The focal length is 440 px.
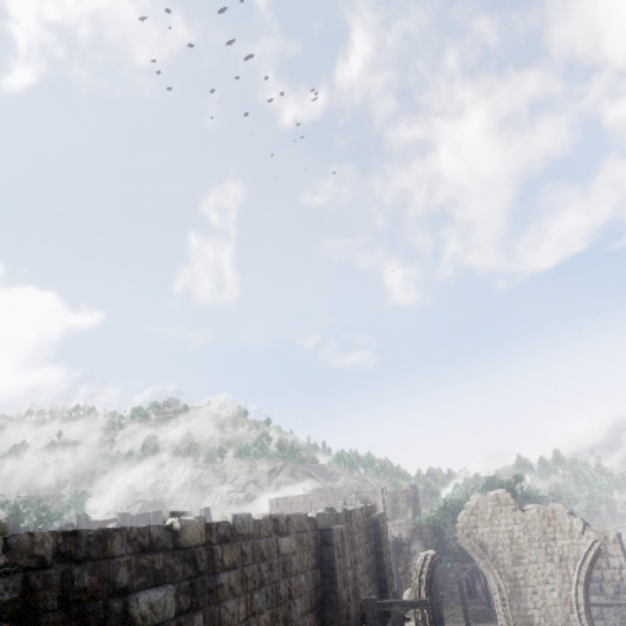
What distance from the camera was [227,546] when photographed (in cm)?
719

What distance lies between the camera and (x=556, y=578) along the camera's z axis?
16622mm

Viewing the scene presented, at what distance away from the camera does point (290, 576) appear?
29.3 feet

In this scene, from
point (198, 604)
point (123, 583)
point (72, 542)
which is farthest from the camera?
point (198, 604)

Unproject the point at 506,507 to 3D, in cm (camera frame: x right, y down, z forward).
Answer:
(828, 854, 1817)

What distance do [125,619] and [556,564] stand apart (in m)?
18.0

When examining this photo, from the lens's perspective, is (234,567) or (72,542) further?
(234,567)

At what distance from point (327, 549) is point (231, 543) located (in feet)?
14.4

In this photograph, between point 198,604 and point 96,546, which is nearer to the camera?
point 96,546

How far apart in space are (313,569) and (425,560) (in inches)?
422

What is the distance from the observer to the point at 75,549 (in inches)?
185

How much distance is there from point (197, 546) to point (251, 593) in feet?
6.24

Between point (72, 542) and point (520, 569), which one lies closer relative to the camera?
point (72, 542)

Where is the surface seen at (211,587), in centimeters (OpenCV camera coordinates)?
(-154, 428, 652)

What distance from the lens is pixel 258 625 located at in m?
7.46

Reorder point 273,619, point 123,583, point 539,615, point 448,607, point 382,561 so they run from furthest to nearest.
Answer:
point 448,607 → point 539,615 → point 382,561 → point 273,619 → point 123,583

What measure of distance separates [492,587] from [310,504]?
47.8 m

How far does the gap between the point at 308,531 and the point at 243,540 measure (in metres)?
3.04

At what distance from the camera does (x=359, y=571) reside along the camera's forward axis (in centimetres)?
1322

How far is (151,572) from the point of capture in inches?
219

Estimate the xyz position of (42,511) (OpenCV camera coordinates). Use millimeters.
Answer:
(-22559, 17077, 36555)

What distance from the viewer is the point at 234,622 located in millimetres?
6846

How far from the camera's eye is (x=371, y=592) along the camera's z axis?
13901mm
